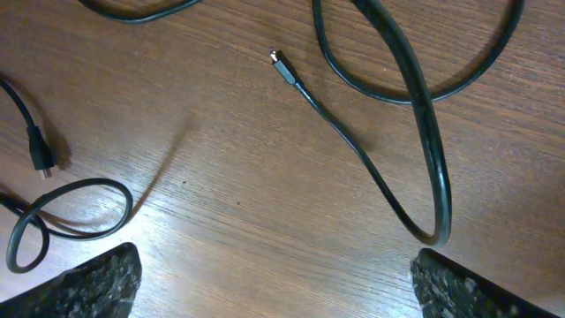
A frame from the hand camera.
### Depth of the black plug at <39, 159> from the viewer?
28.1 cm or so.

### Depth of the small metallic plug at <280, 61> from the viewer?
21.5 cm or so.

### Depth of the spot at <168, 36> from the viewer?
23.5 cm or so.

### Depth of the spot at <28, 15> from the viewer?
25.7 cm or so.

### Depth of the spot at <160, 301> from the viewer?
31.2 cm or so.

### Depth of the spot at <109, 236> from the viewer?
30.5 cm or so.

